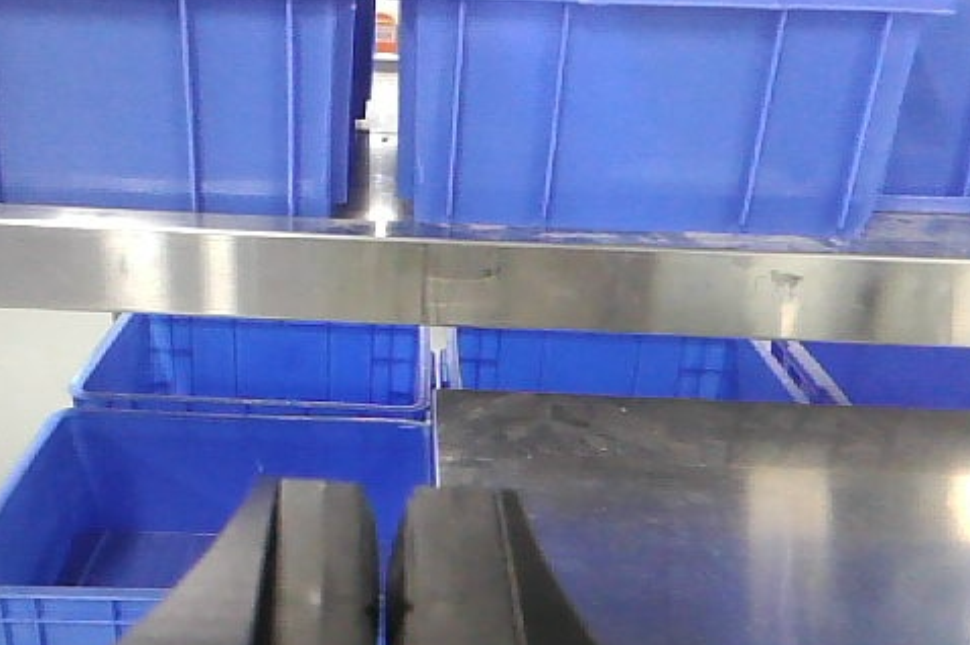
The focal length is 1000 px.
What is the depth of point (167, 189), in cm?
67.1
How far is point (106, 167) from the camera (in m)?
0.67
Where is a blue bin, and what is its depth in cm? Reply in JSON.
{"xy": [577, 98], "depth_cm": 65.5}
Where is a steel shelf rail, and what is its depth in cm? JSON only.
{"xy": [930, 276], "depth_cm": 62.2}
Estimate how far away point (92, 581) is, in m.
1.09
